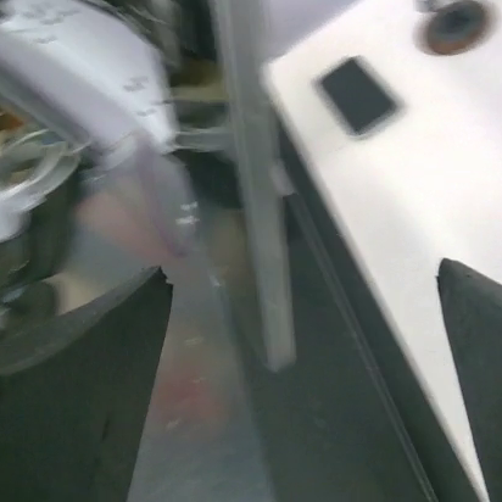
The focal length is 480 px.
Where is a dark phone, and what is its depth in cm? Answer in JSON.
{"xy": [357, 94], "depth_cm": 62.0}
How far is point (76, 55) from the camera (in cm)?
45.0
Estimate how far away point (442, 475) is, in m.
0.372
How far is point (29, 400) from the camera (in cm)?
7.4
